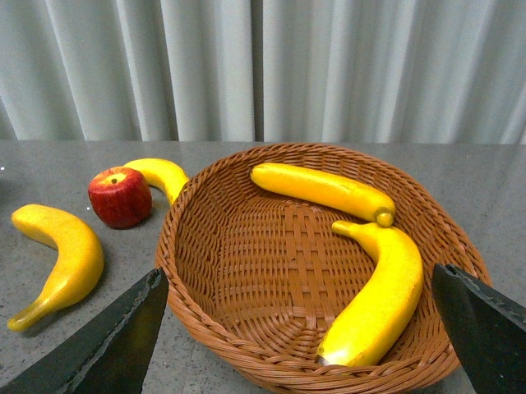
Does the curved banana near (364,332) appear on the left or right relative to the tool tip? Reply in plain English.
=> In this image, the curved banana near (364,332) sits on the gripper's right.
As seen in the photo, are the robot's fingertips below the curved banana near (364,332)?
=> No.
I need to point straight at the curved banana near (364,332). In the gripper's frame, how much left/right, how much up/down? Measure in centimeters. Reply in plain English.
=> The in-plane displacement from the gripper axis to the curved banana near (364,332) amounts to 5.7 cm to the right and 11.0 cm down.
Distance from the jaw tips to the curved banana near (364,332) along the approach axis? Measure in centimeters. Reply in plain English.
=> The approach-axis offset between the TCP and the curved banana near (364,332) is 6.5 cm.
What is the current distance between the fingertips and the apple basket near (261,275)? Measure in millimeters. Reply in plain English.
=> The apple basket near (261,275) is located 213 mm from the end effector's fingertips.
